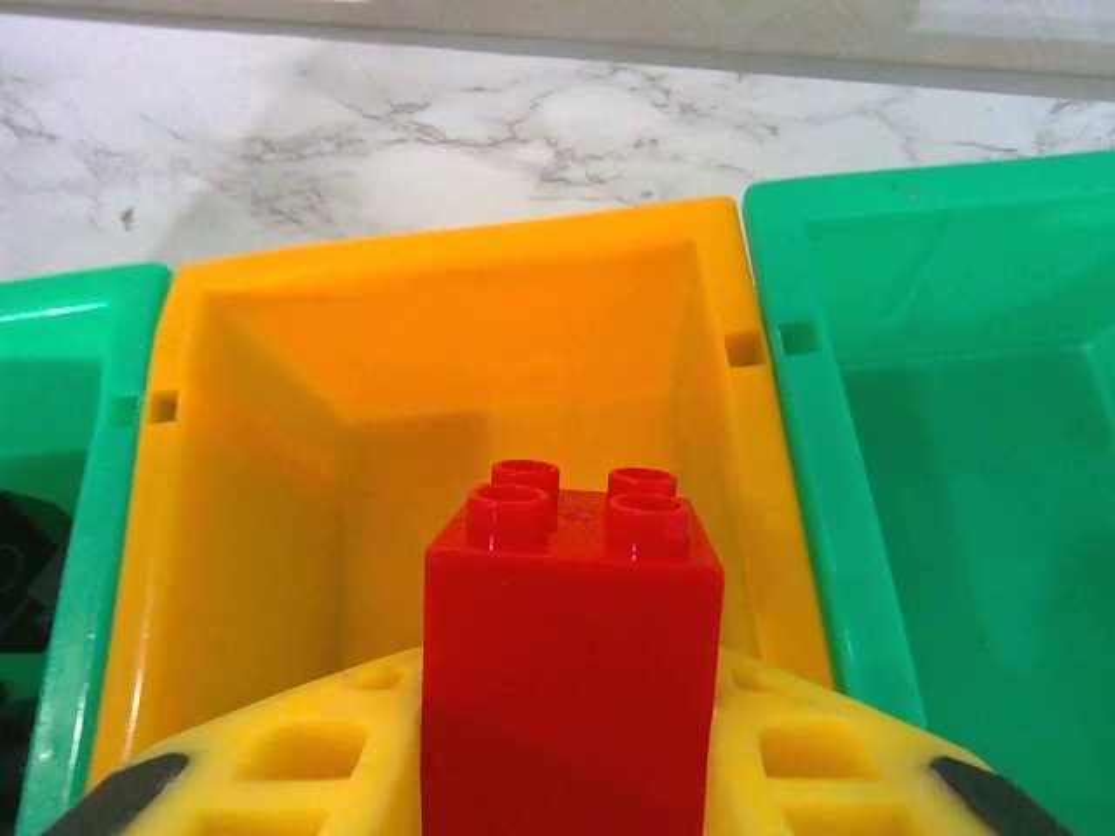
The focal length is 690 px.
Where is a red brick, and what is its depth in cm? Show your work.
Position in the image: (572, 671)
Endpoints: (424, 646), (717, 652)
Apparent size = √((717 − 424)² + (652 − 646)²) = 293 px
Physical size ≈ 2.8 cm
Distance = focal length × physical size / apparent size = 690 × 2.8 / 293 = 6.6 cm
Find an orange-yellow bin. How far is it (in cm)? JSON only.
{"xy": [297, 436], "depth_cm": 17.5}
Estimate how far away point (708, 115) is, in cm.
24.2
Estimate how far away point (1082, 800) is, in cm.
16.2
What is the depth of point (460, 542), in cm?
6.8
